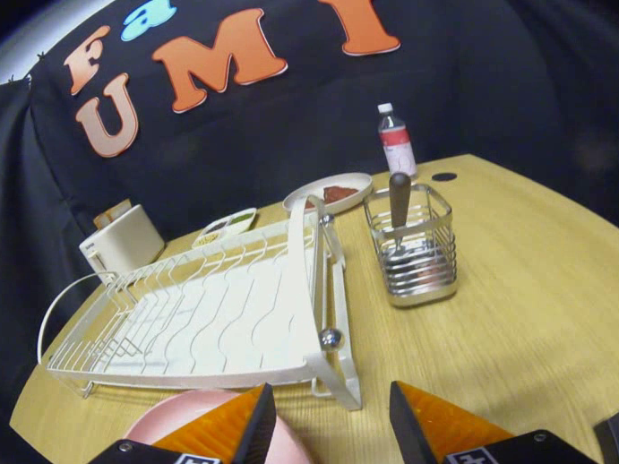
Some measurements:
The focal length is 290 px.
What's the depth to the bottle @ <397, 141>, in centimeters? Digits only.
53.1
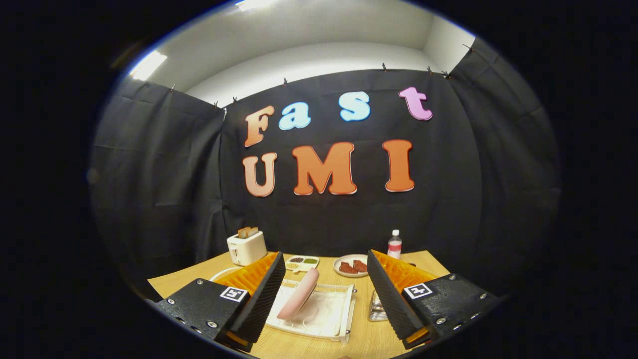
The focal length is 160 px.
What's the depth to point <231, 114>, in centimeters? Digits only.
109.7
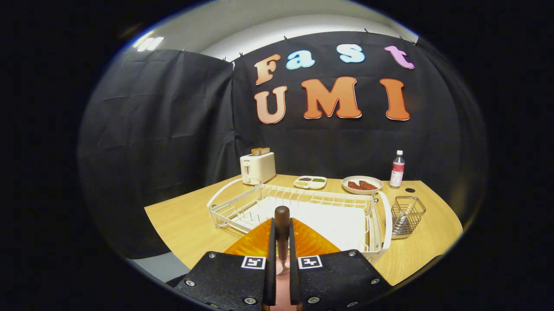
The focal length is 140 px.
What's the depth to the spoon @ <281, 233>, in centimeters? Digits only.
12.1
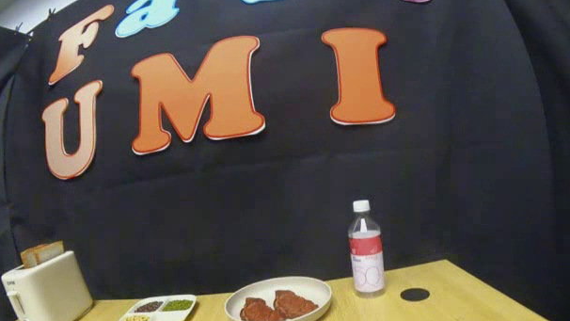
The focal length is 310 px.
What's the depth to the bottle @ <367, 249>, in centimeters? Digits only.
46.4
